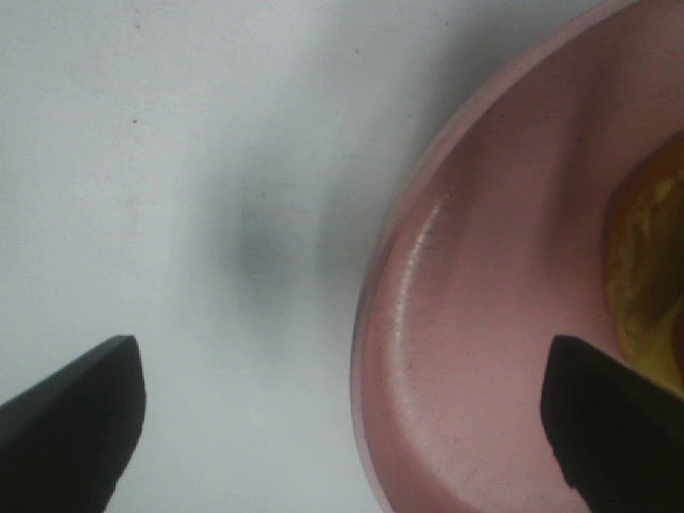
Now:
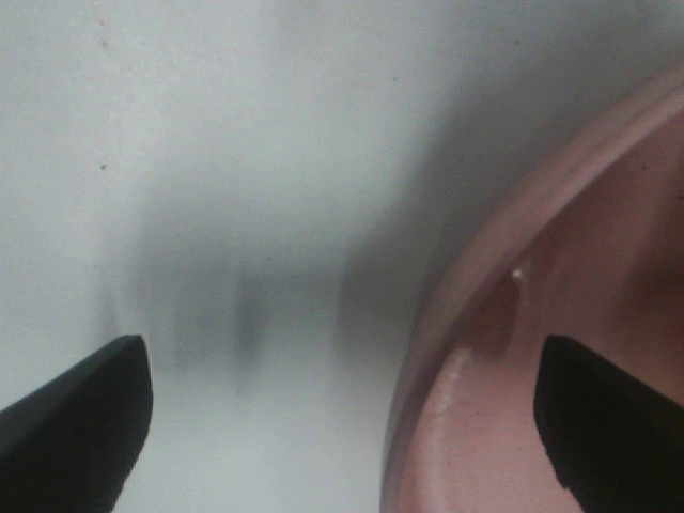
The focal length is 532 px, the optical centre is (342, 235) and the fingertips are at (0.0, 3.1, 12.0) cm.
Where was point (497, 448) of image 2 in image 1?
[449, 353]
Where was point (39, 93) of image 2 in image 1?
[86, 64]
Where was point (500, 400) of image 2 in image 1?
[449, 310]
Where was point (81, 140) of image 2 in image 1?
[118, 100]
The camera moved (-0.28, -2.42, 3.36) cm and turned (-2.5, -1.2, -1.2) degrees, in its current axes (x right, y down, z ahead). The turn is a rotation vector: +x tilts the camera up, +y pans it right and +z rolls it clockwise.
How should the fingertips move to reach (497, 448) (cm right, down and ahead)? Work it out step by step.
Same point in image 1: (449, 353)
Lens distortion: small
Without the rotation = (449, 353) rotated by (2.5, 1.2, 1.2) degrees = (457, 332)
Parallax in y = 332 - 448 = -116 px
Pixels from centre = 332 - 235 = 97 px
Depth = (focal length * move down - pixels from centre * move ahead) / parallax = (532 * (-2.42) - 97 * 3.36) / (-116) = (-1287.44 - 325.92) / (-116) = -1613.36 / (-116) = 13.9 cm
Right of the camera = (x - centre x) * depth / focal length = (497 - 342) * 13.9 / 532 = 4.0 cm
Down from the camera = (y - centre y) * depth / focal length = (448 - 235) * 13.9 / 532 = 5.6 cm
Offset = (right, down, depth) - fingertips = (4.0, 5.6, 13.9) - (0.0, 3.1, 12.0) = (4.0, 2.5, 1.9) cm
Between the fingers? no
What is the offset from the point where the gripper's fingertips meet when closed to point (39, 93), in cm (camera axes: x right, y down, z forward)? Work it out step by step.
Same point in image 1: (86, 64)
Lens distortion: small
Without the rotation = (86, 64) rotated by (2.5, 1.2, 1.2) degrees = (100, 35)
Parallax in x = 100 - 39 = 61 px
Pixels from centre = 100 - 342 = -242 px
Depth = (focal length * move right - pixels from centre * move ahead) / parallax = (532 * (-0.28) - (-242) * 3.36) / 61 = (-148.96 - (-813.12)) / 61 = 664.16 / 61 = 10.9 cm
Right of the camera = (x - centre x) * depth / focal length = (39 - 342) * 10.9 / 532 = -6.2 cm
Down from the camera = (y - centre y) * depth / focal length = (93 - 235) * 10.9 / 532 = -2.9 cm
Offset = (right, down, depth) - fingertips = (-6.2, -2.9, 10.9) - (0.0, 3.1, 12.0) = (-6.2, -6.0, -1.1) cm
Between the fingers? no
